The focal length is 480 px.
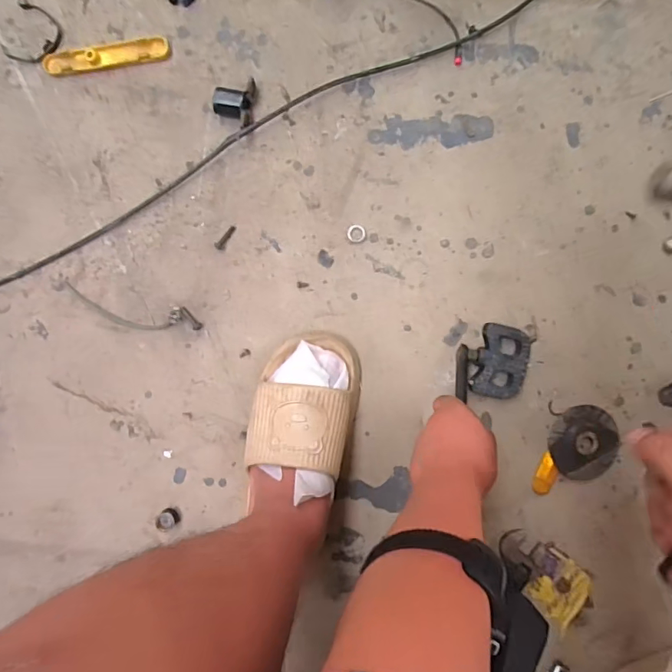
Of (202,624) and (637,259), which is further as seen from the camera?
(637,259)

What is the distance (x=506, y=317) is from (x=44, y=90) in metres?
0.633

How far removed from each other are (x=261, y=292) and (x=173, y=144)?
0.212 metres

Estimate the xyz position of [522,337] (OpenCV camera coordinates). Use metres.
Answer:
(0.216, 0.001, 0.556)

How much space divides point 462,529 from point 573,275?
382 mm

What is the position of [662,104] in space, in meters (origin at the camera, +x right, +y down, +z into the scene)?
(0.390, -0.277, 0.574)

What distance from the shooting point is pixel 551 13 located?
57.4 cm

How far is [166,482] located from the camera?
59.5cm

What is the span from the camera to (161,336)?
1.936 ft

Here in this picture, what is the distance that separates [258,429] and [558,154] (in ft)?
1.585

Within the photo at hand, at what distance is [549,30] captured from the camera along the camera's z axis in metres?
0.576

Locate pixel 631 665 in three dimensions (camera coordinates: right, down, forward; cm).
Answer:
(36.3, 40.4, 58.8)

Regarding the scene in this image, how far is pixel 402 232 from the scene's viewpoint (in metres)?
0.583

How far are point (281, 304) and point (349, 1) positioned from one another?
1.221ft

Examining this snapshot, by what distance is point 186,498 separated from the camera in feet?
1.952

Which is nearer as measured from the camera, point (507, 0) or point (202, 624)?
point (202, 624)

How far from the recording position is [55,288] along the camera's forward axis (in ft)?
1.957

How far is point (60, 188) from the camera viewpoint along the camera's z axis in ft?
1.943

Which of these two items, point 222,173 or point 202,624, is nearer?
point 202,624

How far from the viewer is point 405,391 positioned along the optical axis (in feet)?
1.929

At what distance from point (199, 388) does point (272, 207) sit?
0.240 meters
